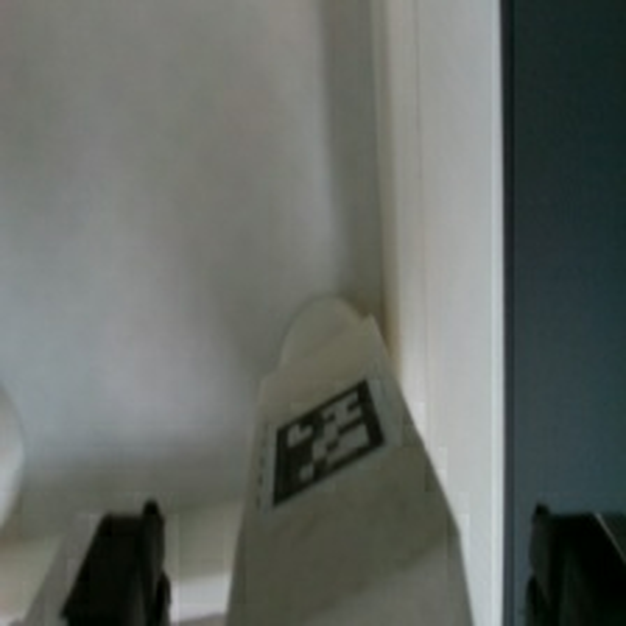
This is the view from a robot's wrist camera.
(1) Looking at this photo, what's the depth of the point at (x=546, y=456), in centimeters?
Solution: Roughly 15 centimeters.
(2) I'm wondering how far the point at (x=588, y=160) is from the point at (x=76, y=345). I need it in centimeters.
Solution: About 16 centimeters, straight-line.
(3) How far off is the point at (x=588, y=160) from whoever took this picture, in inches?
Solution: Its depth is about 6 inches.
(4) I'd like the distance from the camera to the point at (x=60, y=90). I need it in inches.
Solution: The camera is 5 inches from the point at (x=60, y=90).
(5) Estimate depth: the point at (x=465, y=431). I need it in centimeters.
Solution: Around 12 centimeters.
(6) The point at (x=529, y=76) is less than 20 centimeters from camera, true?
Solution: yes
